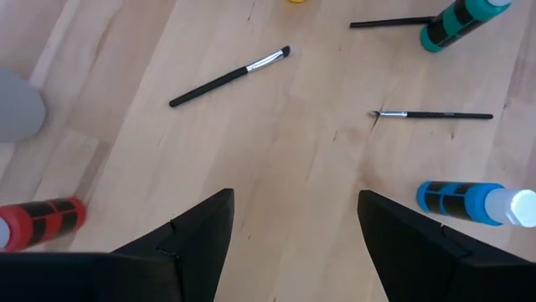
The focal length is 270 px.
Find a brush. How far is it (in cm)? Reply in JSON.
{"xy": [281, 54], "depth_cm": 27.7}
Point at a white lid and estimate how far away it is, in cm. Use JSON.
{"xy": [511, 204], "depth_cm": 19.2}
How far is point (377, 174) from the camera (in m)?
0.28
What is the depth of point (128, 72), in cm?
26.4
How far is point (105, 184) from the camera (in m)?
0.25
